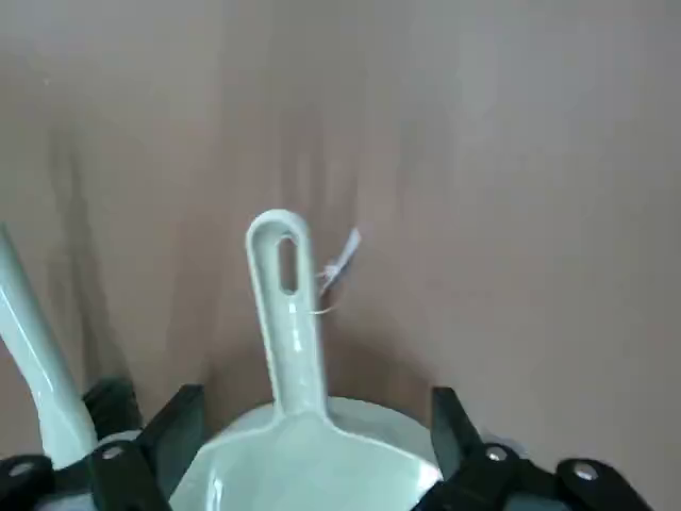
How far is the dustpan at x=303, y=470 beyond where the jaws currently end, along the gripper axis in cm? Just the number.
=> 10.7
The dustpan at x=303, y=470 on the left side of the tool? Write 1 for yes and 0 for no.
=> 1
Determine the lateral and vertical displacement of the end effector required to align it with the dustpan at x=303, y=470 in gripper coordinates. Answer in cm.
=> left: 1.9 / down: 10.4
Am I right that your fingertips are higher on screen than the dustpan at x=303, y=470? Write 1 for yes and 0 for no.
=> 1
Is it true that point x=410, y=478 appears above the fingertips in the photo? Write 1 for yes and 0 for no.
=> 0
